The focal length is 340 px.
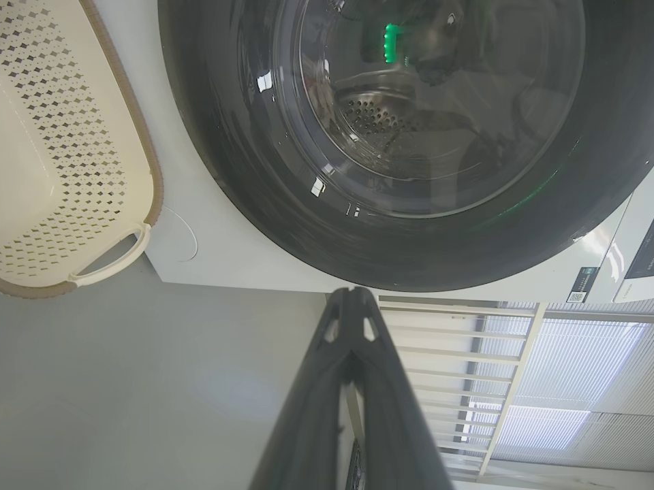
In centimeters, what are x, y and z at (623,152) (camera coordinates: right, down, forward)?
(26.4, -8.2, 26.7)

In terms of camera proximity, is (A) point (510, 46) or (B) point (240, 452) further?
(B) point (240, 452)

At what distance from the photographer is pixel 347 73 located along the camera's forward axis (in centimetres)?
34.9

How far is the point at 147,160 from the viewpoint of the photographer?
1.355 ft

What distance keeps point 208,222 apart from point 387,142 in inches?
10.37

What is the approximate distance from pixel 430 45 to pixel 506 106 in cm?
9.7

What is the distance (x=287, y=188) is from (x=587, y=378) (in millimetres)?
1703

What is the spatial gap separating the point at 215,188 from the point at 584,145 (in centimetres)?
40.8

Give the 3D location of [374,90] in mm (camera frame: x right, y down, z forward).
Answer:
(51, -167, 353)

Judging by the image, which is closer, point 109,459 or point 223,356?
point 109,459

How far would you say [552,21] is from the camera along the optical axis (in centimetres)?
25.8

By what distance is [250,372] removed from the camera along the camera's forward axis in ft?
3.12

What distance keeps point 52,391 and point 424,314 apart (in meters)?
1.27

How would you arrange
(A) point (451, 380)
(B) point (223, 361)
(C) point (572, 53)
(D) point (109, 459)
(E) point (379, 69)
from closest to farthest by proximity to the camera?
(C) point (572, 53)
(E) point (379, 69)
(D) point (109, 459)
(B) point (223, 361)
(A) point (451, 380)

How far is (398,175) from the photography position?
39.2 centimetres

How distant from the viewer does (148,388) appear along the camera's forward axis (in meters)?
0.59

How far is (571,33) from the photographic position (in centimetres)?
25.6

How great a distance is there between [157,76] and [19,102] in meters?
0.16

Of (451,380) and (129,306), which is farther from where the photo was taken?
(451,380)

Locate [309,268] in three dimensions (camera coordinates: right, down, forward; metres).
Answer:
(-0.024, 0.034, 0.485)

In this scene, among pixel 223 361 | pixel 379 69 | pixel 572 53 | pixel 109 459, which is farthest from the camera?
pixel 223 361

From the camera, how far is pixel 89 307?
0.48 meters

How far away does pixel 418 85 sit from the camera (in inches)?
13.33
